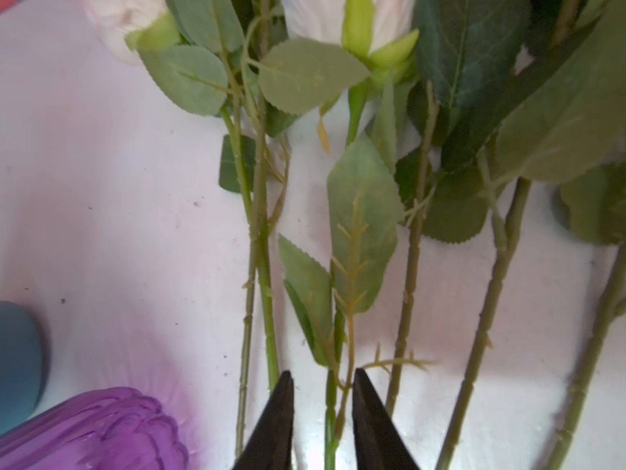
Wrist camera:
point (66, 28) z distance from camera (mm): 244
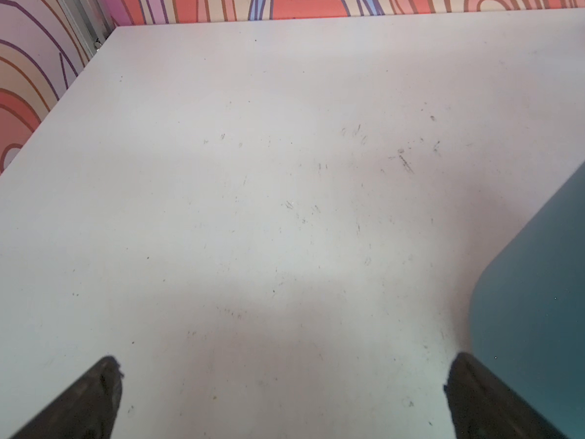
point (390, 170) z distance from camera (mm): 227
